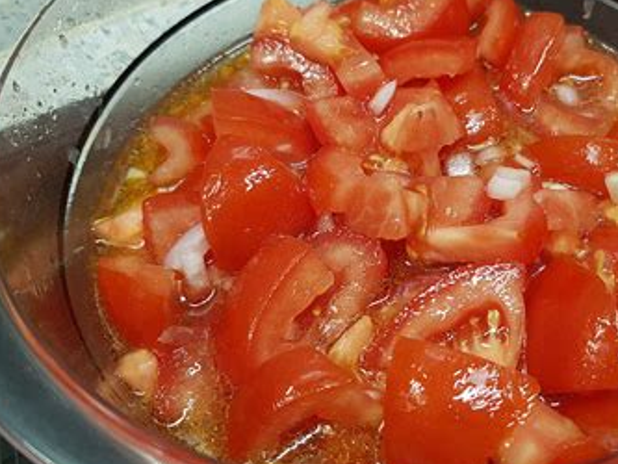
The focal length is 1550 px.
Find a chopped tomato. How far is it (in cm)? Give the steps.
Pixel: (294, 401)
Opposite edges: (227, 424), (357, 383)
Size in the image = √((357 − 227)² + (424 − 383)²) = 136 px
Actual size ≈ 3.6 cm
Depth = focal length × actual size / size in the image = 1550 × 3.6 / 136 = 41.0 cm
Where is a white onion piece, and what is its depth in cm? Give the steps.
Pixel: (190, 257)
Opposite edges: (190, 229), (195, 288)
Size in the image = √((195 − 190)² + (288 − 229)²) = 59 px
Actual size ≈ 1.8 cm
Depth = focal length × actual size / size in the image = 1550 × 1.8 / 59 = 47.3 cm
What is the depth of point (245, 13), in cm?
54.2
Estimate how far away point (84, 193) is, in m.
0.492
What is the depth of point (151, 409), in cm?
44.2
